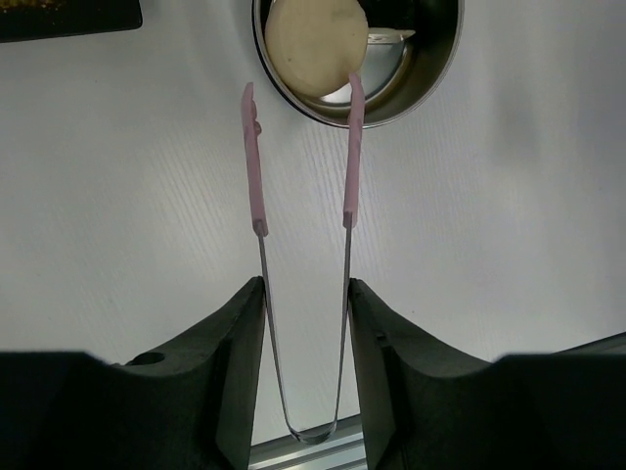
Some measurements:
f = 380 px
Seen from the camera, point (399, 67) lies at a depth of 0.273 m.
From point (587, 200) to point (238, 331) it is 0.362 m.
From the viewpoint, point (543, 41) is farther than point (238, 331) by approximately 0.192 m.
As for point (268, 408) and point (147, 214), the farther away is point (268, 408).
